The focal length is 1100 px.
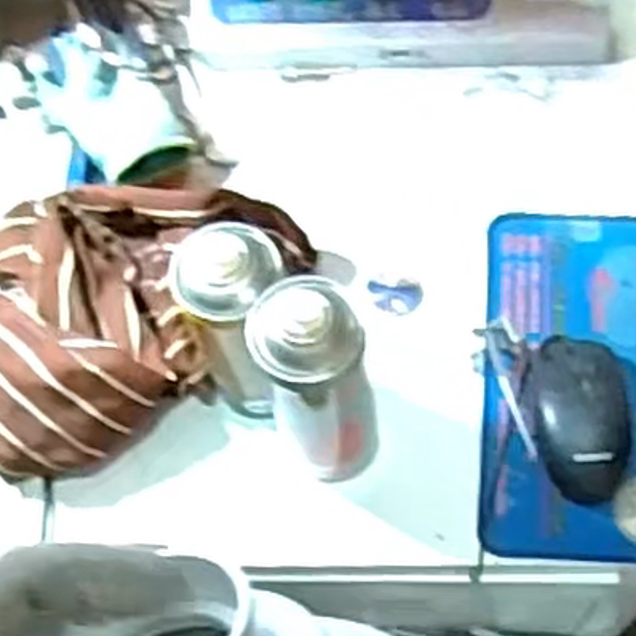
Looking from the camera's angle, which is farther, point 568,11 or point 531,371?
point 568,11

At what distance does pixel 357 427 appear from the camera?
708 millimetres

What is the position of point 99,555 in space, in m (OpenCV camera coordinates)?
(-0.060, 0.065, 0.300)

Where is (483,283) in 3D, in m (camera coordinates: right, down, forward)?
(0.123, -0.025, 0.821)

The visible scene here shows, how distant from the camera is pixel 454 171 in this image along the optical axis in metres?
0.88

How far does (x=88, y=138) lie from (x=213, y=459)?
0.880 ft

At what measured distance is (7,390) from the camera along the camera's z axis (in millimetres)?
750

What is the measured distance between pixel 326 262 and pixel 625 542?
0.30m

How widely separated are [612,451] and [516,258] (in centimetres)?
17.2

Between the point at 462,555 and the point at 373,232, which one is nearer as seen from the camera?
the point at 462,555

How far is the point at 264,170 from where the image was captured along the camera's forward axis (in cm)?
90.2

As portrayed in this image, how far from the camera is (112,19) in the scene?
93.8 centimetres

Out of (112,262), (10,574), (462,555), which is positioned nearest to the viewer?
(10,574)

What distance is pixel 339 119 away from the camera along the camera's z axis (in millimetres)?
914

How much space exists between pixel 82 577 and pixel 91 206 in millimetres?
561

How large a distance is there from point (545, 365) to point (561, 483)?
0.08 metres

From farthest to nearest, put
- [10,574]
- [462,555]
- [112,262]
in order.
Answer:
[112,262]
[462,555]
[10,574]

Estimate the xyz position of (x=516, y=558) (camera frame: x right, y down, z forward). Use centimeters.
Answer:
(13.5, 16.4, 73.5)

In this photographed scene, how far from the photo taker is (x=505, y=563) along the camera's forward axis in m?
0.74

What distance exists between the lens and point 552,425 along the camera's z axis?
736 millimetres

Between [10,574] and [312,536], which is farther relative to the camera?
[312,536]

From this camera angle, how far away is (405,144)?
0.90 metres

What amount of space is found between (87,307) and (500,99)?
366 millimetres
